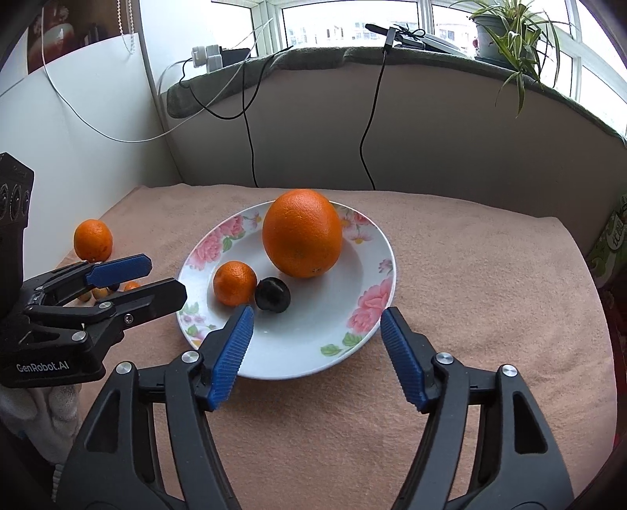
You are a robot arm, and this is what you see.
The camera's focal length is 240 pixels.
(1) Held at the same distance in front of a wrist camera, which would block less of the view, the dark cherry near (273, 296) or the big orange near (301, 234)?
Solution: The dark cherry
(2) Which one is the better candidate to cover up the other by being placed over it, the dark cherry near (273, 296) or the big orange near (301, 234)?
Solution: The big orange
